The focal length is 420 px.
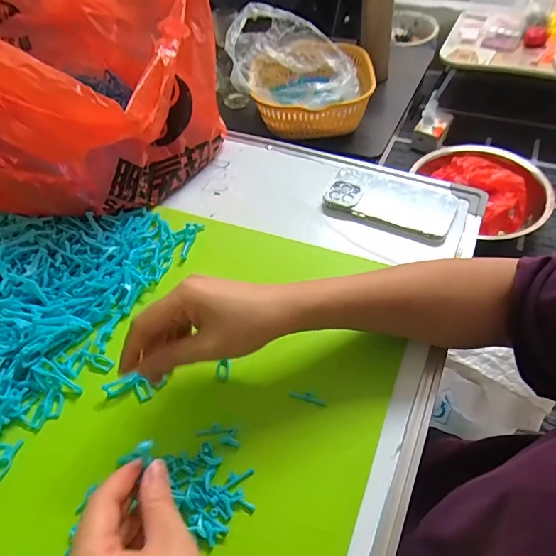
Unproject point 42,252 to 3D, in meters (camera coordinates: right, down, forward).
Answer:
(-0.250, -0.025, 0.476)

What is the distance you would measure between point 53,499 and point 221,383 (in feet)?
0.518

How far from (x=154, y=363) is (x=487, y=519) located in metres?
0.260

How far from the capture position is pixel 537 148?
1.315 metres

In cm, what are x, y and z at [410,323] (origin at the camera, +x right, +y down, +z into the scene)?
(12.2, 4.2, 37.0)

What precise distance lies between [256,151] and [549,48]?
113.6cm

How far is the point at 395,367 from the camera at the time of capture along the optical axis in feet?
1.253

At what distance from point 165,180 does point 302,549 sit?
43.6 cm

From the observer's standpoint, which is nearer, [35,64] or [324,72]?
[35,64]

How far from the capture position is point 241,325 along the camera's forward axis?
1.071 ft

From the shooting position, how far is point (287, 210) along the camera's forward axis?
1.815 feet

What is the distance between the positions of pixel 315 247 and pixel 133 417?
26.4cm

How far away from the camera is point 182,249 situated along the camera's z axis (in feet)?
1.622

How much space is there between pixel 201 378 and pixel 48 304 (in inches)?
7.06

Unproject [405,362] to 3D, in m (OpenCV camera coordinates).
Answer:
(0.122, 0.081, 0.384)

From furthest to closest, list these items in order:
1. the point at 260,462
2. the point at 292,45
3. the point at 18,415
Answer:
the point at 292,45
the point at 18,415
the point at 260,462

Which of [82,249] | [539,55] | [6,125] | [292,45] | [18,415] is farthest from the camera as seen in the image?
[539,55]

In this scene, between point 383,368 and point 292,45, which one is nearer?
point 383,368

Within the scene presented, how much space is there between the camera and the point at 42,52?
0.608 m

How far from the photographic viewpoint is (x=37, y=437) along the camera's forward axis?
0.372 meters

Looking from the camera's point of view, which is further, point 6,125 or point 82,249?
point 82,249

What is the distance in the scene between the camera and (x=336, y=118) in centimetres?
72.4

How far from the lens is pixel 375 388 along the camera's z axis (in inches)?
14.83
